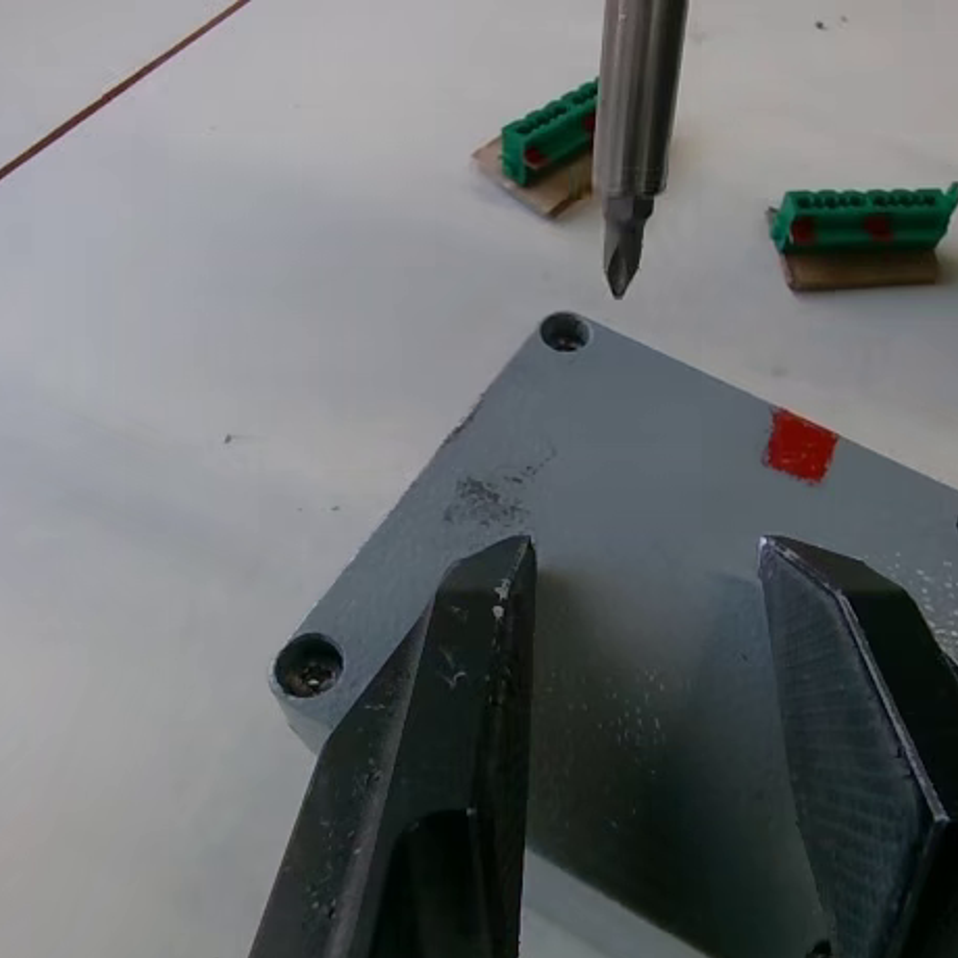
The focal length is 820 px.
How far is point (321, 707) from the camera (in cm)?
9.4
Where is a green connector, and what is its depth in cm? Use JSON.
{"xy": [542, 140], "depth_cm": 21.3}
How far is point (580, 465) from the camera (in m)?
0.115
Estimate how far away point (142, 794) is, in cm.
13.7
